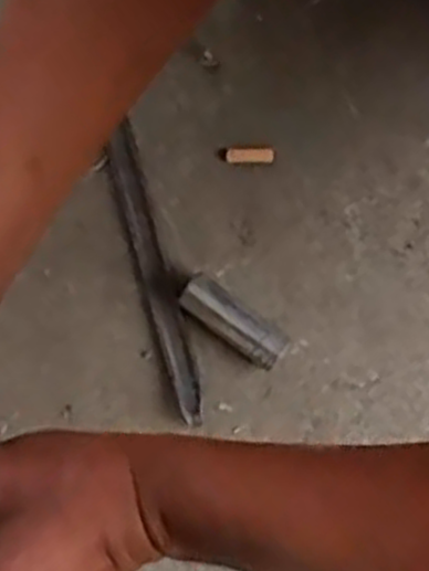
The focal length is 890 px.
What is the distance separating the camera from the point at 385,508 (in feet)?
1.051

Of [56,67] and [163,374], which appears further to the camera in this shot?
[163,374]

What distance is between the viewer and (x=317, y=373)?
2.023ft

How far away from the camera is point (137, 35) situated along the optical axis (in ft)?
1.169

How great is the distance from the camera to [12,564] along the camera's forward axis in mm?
348

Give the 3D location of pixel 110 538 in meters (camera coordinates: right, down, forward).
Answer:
(-0.041, 0.098, 0.369)

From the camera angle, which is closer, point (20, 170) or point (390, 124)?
point (20, 170)

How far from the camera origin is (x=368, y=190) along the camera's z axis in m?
0.623

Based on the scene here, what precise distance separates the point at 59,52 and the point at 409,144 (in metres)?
0.347

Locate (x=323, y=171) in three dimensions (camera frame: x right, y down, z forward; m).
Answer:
(0.078, -0.081, 0.628)

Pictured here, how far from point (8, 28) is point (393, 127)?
0.358 m

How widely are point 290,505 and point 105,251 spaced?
32.8 cm

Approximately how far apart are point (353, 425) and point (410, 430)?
1.50 inches

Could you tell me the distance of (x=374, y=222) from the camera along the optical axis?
61.9cm

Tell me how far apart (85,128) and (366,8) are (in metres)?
0.346

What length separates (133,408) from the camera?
2.042 ft

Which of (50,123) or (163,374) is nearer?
(50,123)

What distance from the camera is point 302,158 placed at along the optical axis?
630 mm

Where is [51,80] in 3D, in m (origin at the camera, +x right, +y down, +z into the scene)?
(-0.064, -0.080, 0.340)

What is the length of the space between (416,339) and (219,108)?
0.213m

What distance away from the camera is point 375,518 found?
31.9cm
